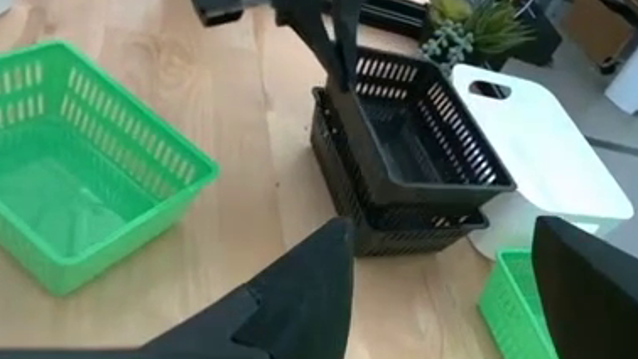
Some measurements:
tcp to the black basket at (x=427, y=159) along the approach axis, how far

35.6 centimeters

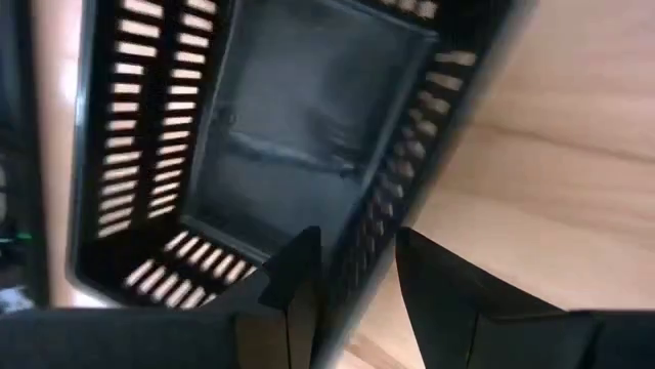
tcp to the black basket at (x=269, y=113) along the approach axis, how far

6.2 centimeters

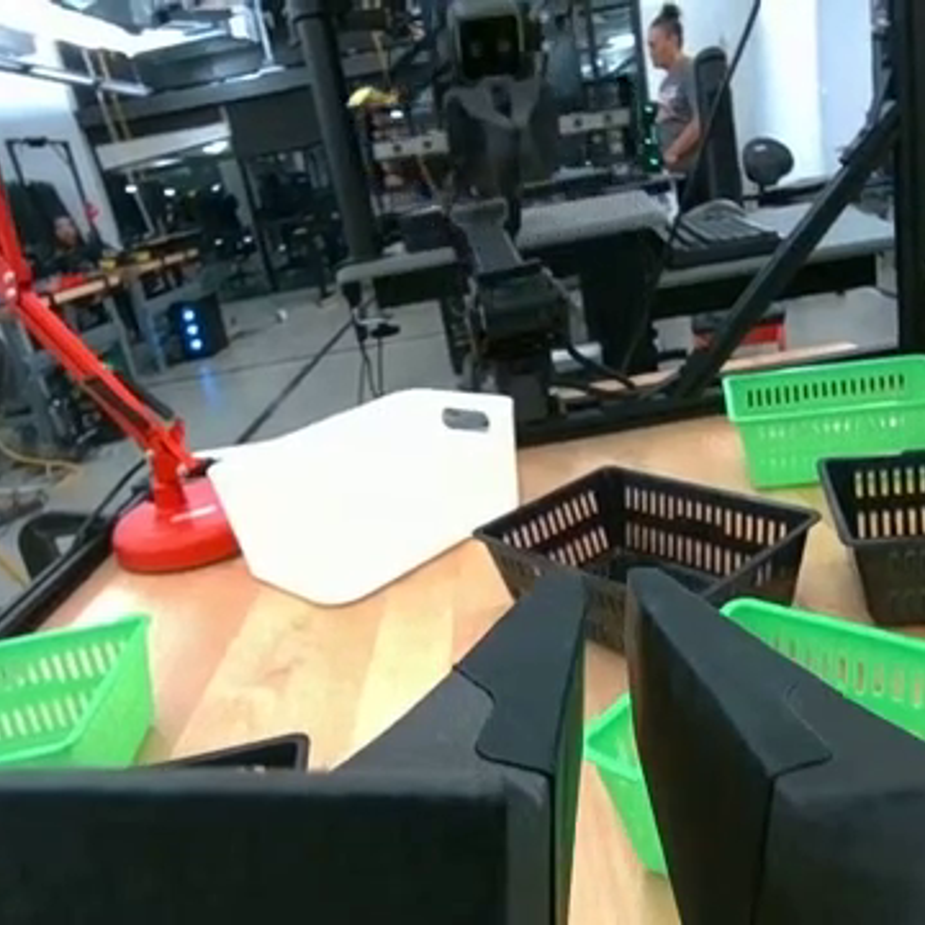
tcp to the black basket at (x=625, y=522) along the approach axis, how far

38.8 centimeters

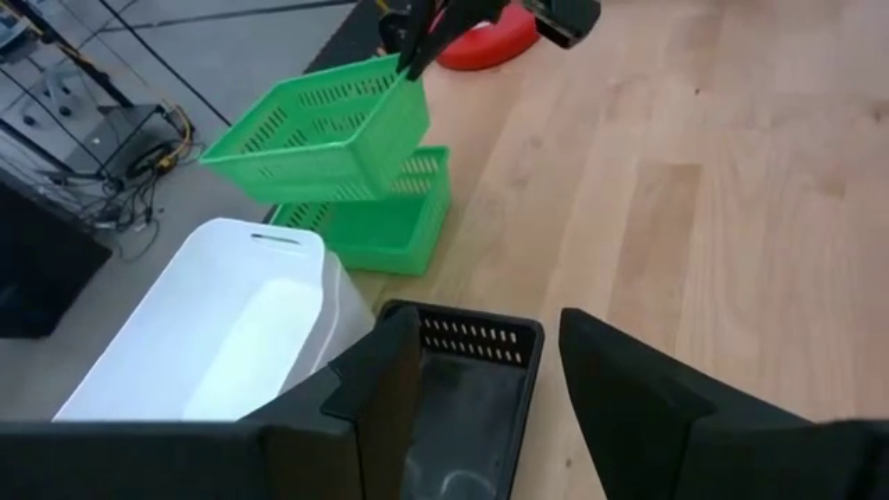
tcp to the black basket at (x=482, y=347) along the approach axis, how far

18.7 centimeters

